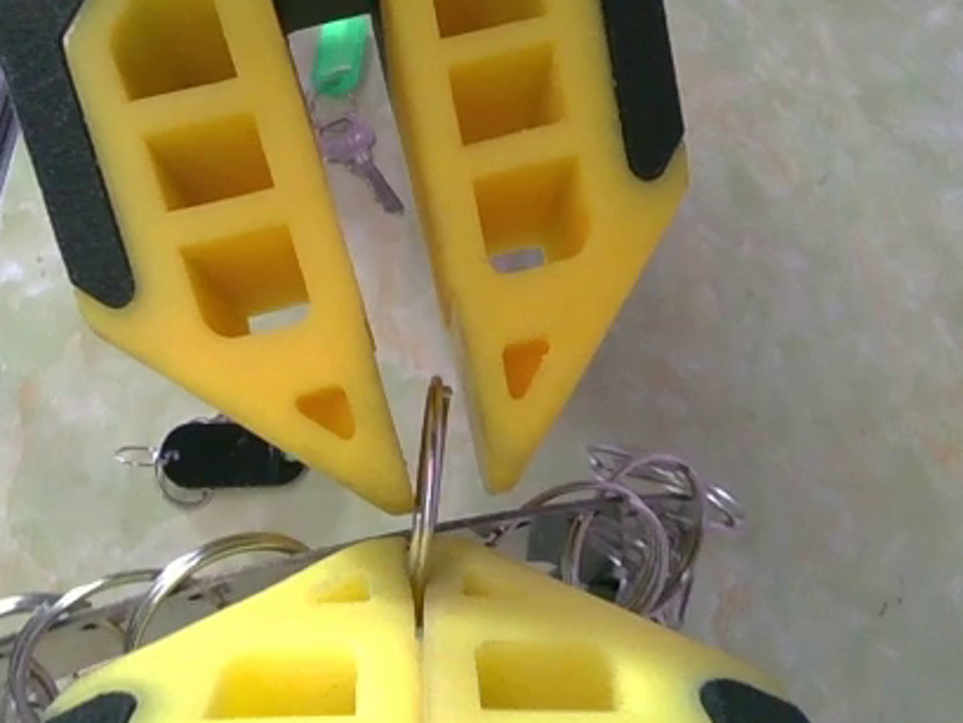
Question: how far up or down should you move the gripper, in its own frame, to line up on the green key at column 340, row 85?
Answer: 1.5 inches down

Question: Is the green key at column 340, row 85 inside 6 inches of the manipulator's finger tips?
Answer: nope

